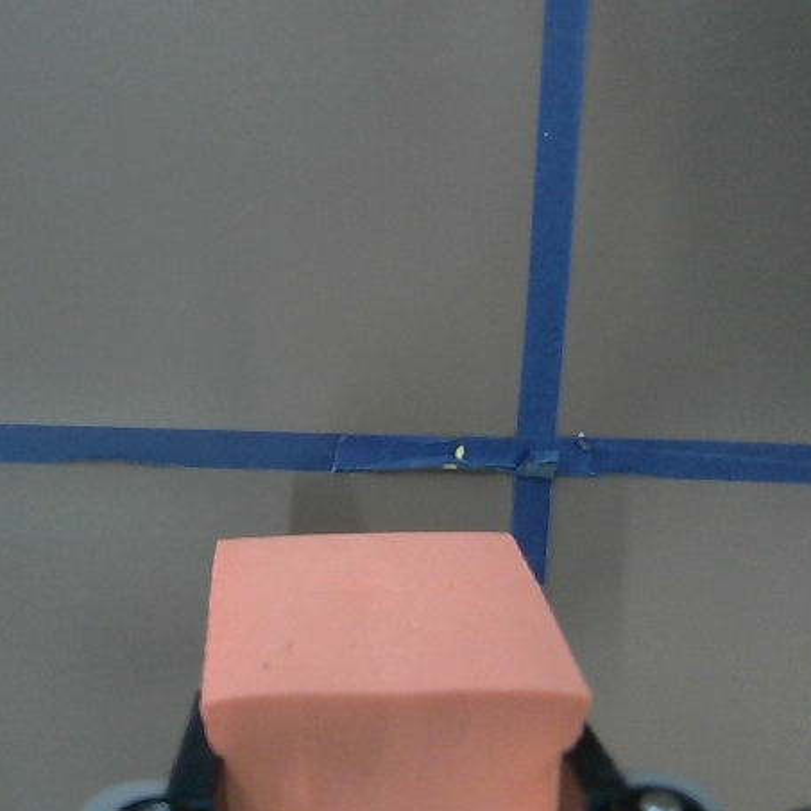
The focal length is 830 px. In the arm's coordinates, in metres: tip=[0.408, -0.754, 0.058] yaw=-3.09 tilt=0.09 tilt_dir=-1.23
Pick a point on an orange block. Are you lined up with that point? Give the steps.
Orange block: at (394, 690)
Where the gripper would land: (379, 732)
Offset right in the image ≈ 0.003 m
Offset up in the image ≈ 0.013 m
Image right, in the arm's axes = (cos(yaw), sin(yaw)) = (cos(-3.09), sin(-3.09)) = (-0.999, -0.052)
Image up, in the arm's axes = (-sin(yaw), cos(yaw)) = (0.052, -0.999)
Move = offset right * image right + offset up * image up = 0.003 * (-0.999, -0.052) + 0.013 * (0.052, -0.999) = (-0.002, -0.013) m
Target = tip + move = (0.408, -0.754) + (-0.002, -0.013) = (0.406, -0.767) m
Distance to move = sqrt((-0.002)^2 + (-0.013)^2) = 0.013 m
Lined up (within 0.02 m)? 0.013 < 0.02, so yes
